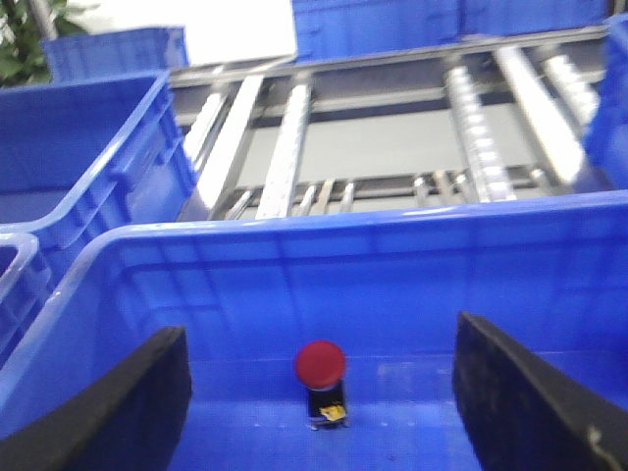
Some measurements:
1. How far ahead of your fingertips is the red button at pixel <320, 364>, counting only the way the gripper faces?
Approx. 18.7 centimeters
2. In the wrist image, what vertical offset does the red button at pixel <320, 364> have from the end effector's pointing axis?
14.2 centimeters down
